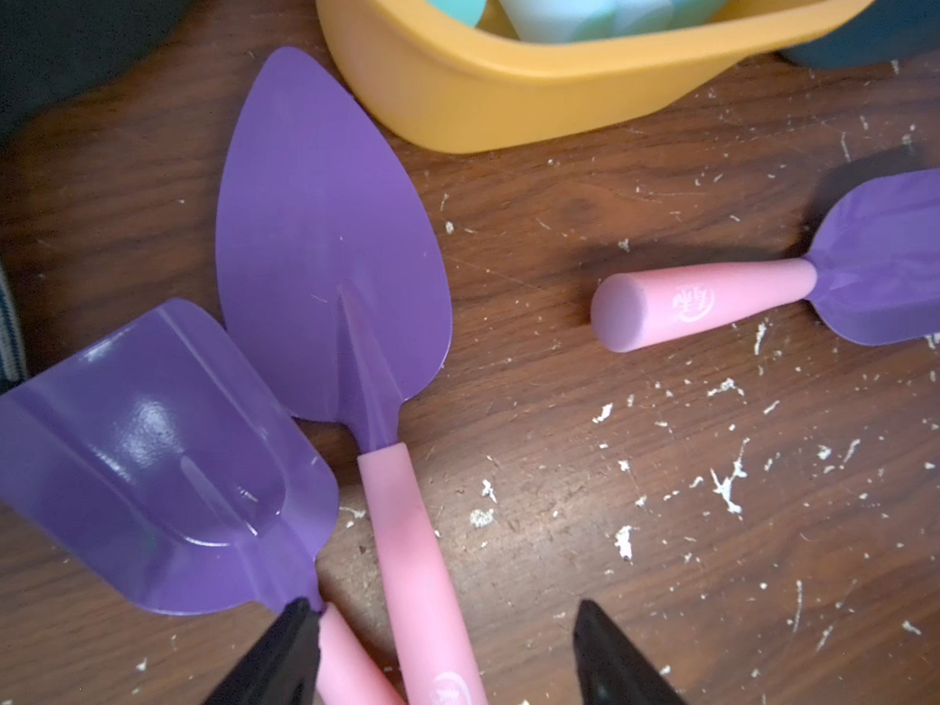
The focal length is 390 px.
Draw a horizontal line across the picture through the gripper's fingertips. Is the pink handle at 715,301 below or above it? Above
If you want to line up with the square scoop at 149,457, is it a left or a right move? Left
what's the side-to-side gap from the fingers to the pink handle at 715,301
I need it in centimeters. Right 10 cm
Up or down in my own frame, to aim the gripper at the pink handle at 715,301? Up
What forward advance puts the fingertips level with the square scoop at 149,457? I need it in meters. Approximately 0.03 m
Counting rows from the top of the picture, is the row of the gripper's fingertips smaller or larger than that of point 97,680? Smaller
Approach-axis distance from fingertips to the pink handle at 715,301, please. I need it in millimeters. Approximately 77 mm
